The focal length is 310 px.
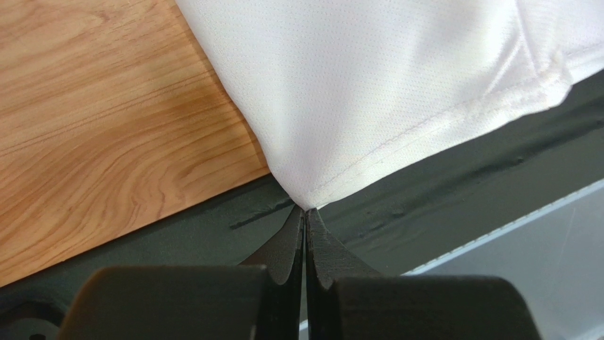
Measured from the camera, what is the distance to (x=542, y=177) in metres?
0.21

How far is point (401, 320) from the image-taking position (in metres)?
0.03

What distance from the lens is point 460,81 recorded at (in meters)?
0.14

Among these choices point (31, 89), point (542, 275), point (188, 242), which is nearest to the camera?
point (31, 89)

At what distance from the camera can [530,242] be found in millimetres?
249

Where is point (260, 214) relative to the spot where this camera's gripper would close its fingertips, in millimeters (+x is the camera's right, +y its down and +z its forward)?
(-23, 2, 8)

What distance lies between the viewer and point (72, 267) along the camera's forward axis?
0.14m

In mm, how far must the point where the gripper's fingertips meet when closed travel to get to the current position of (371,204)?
47

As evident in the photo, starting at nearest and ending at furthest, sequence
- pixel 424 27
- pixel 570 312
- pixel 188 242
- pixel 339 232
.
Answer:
pixel 424 27
pixel 188 242
pixel 339 232
pixel 570 312

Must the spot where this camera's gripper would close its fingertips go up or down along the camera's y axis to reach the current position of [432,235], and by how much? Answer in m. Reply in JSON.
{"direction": "down", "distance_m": 0.023}

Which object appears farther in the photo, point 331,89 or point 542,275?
point 542,275

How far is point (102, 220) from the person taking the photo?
0.441 ft

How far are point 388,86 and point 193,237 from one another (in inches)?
4.57

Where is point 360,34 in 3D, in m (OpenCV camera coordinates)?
(0.021, -0.055, 0.121)

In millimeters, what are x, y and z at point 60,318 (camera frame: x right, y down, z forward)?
(-120, 71, 148)

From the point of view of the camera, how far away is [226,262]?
0.17 metres

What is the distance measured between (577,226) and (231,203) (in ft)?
0.96

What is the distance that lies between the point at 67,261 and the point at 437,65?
190 mm

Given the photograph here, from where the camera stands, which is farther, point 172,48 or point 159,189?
point 159,189

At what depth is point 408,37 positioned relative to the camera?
12.6 cm

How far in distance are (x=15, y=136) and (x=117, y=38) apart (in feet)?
0.17

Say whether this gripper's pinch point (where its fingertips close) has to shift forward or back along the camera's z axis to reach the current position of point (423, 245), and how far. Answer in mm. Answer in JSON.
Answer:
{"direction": "forward", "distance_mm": 59}

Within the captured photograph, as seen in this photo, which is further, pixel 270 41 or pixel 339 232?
pixel 339 232

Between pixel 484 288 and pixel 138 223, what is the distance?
14.5 centimetres

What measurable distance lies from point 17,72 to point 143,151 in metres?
0.04

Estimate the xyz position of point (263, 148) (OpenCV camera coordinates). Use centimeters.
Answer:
(-1.9, -1.1, 13.5)

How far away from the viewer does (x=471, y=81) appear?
143 millimetres
